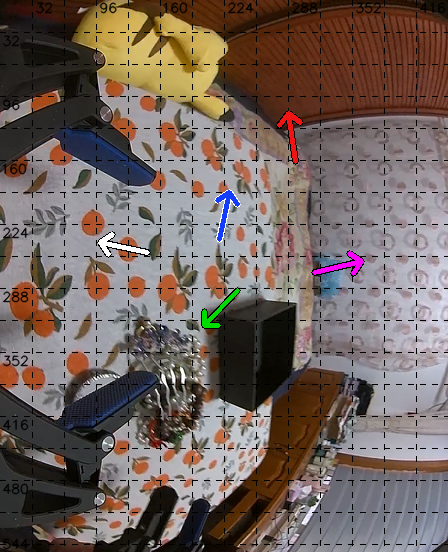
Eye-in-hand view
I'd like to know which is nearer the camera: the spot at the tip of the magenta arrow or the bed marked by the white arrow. bed marked by the white arrow
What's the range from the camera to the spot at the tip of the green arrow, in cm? 27.0
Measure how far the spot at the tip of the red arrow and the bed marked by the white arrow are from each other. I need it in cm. 120.0
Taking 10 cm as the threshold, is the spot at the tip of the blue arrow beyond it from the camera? Yes
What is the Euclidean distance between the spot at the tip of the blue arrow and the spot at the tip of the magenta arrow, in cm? 194.3
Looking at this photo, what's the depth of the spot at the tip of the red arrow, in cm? 94.1
